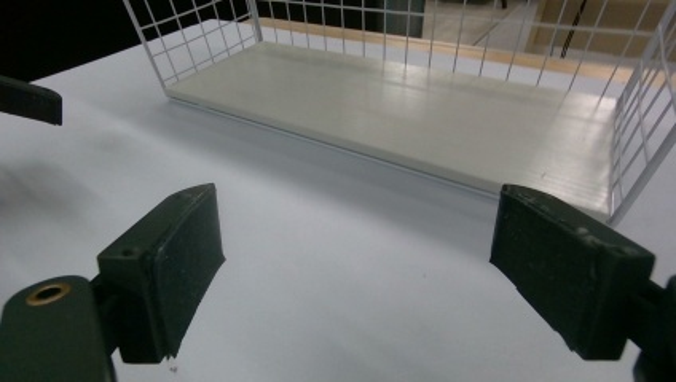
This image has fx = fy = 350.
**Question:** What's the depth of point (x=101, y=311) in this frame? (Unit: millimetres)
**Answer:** That's 61 millimetres.

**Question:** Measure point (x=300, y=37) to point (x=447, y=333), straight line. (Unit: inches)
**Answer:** Just about 18.3 inches.

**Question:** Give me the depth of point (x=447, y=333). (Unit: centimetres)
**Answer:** It's 15.8 centimetres away.

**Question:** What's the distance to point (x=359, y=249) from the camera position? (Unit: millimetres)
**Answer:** It's about 200 millimetres away.

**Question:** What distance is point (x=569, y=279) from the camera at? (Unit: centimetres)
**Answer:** 7.4 centimetres, roughly.

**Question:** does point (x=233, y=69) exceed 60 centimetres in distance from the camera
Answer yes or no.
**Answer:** no

